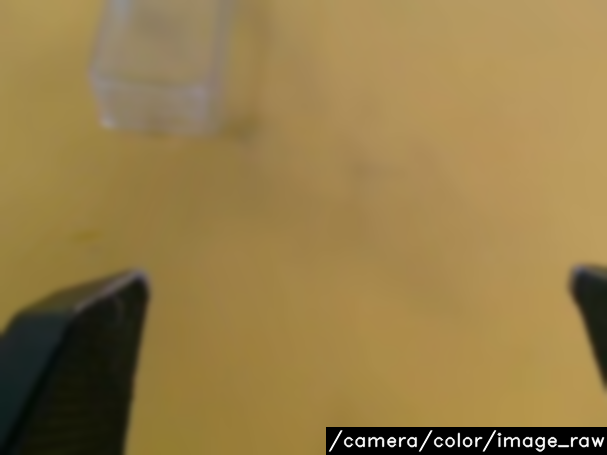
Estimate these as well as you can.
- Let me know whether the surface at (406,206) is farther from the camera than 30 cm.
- No
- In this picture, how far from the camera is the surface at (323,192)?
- 19.5 cm
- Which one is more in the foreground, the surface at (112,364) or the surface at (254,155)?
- The surface at (112,364)
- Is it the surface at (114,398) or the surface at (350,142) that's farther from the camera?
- The surface at (350,142)
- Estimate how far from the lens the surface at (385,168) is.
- 20.2 cm
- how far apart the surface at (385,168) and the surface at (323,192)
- 2.3 cm
